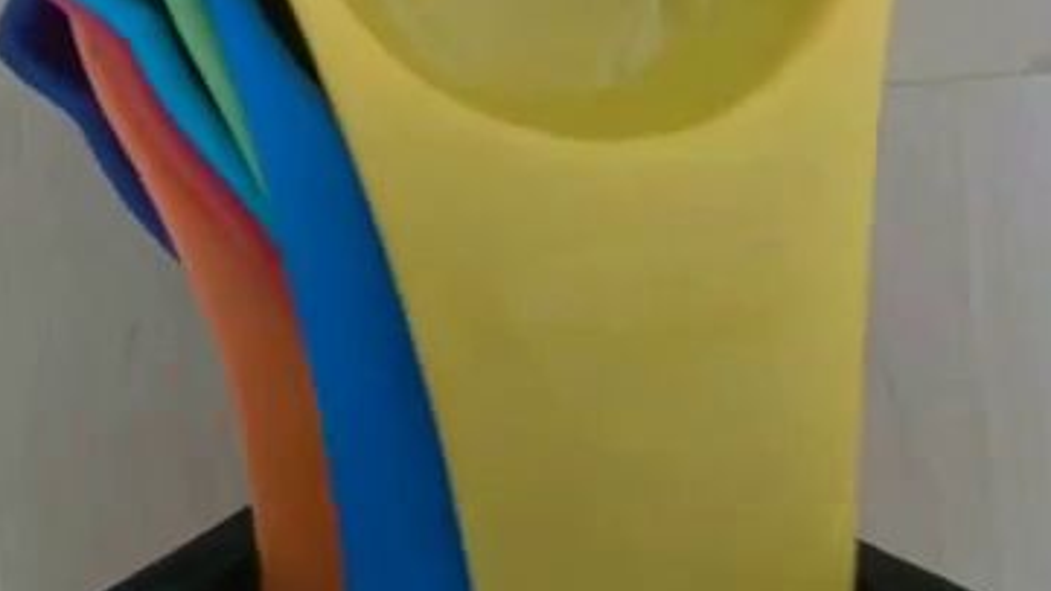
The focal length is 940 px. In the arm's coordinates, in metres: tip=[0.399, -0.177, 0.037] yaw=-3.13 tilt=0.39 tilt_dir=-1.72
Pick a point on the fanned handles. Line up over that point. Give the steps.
Fanned handles: pixel (586, 522)
Going straight down, the gripper lands at: (503, 536)
Offset right in the image ≈ 0.003 m
Offset up in the image ≈ 0.005 m
Image right, in the arm's axes = (cos(yaw), sin(yaw)) = (cos(-3.13), sin(-3.13)) = (-1.000, -0.012)
Image up, in the arm's axes = (-sin(yaw), cos(yaw)) = (0.012, -1.000)
Move = offset right * image right + offset up * image up = 0.003 * (-1.000, -0.012) + 0.005 * (0.012, -1.000) = (-0.003, -0.005) m
New position = tip + move = (0.399, -0.177) + (-0.003, -0.005) = (0.396, -0.182) m
Length of the move = sqrt((-0.003)^2 + (-0.005)^2) = 0.006 m
Lined up already (within 0.02 m)? 0.006 < 0.02, so yes
